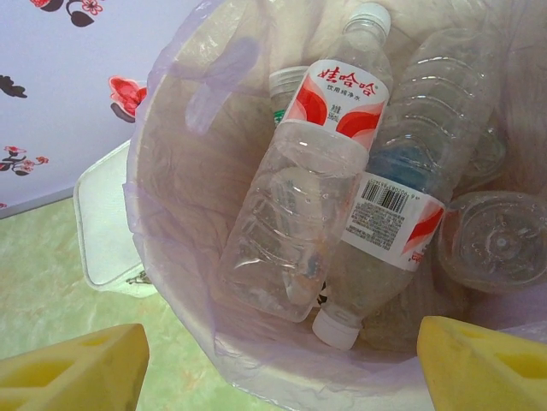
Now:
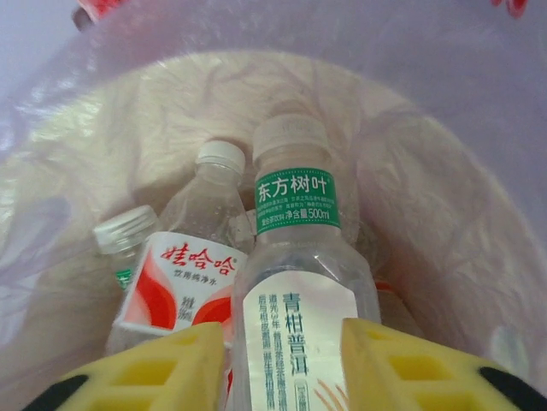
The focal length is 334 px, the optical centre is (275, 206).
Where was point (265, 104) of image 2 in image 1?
out of view
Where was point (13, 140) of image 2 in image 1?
out of view
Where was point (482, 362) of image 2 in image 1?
on the gripper
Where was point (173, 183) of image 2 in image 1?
hidden
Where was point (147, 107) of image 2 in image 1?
out of view
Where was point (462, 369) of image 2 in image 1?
on the gripper
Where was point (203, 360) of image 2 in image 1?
on the gripper
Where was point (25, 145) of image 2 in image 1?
out of view
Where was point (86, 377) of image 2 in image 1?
on the gripper
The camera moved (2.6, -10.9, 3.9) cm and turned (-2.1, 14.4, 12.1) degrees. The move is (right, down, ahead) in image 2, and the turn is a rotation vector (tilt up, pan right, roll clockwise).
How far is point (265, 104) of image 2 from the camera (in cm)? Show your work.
Same point in image 1: out of view, so can't triangulate
Depth ≈ 17.5 cm
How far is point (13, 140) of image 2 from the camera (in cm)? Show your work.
Same point in image 1: out of view, so can't triangulate
Depth ≈ 15.3 cm
